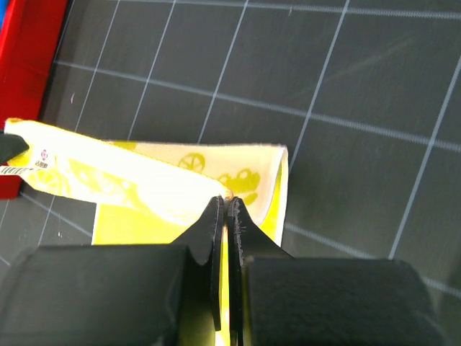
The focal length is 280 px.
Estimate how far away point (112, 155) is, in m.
0.192
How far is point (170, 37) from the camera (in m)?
0.356
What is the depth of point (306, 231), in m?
0.261
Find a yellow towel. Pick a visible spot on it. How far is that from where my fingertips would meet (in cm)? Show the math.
Where the fingertips would meet: at (226, 206), depth: about 14.9 cm
Yellow towel: at (146, 187), depth: about 18.1 cm
Forward = object depth - fingertip depth = 18.1 - 14.9 = 3.2 cm
Right of the fingertips: about -5.2 cm
Down from the fingertips: about -0.9 cm
Distance = sqrt(forward^2 + right^2 + down^2) = sqrt(3.2^2 + (-5.2)^2 + (-0.9)^2) = 6.2 cm
